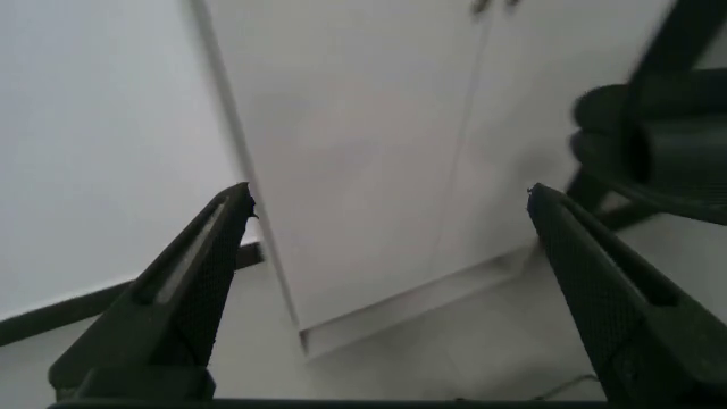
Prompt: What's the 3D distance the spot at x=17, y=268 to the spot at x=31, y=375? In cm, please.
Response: 23.6 cm

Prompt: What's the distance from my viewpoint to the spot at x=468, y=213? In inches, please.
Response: 17.3 in

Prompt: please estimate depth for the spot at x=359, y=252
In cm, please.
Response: 39.0 cm

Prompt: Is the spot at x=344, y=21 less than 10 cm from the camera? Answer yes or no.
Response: No

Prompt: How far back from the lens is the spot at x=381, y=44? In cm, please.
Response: 24.2 cm

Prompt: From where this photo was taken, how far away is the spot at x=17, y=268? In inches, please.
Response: 19.4 in

